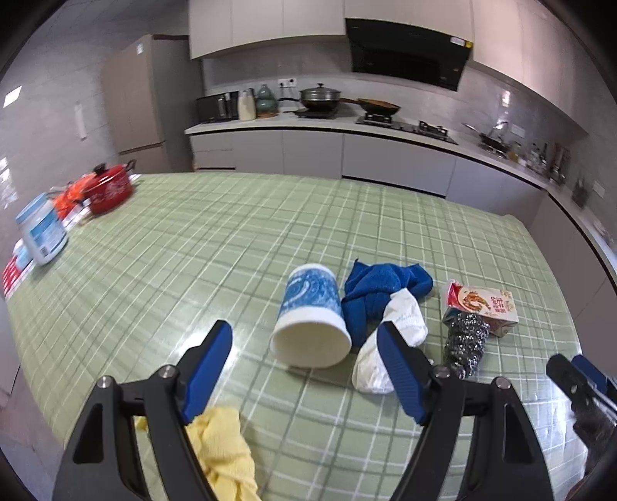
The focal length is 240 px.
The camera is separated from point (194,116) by 63 in.
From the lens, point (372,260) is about 12 in away.
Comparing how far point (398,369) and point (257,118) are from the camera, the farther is point (257,118).
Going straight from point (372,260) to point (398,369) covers 9 in.
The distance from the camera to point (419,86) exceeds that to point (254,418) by 42 in.
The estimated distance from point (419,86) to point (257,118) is 50 in.
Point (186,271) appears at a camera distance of 11 in.
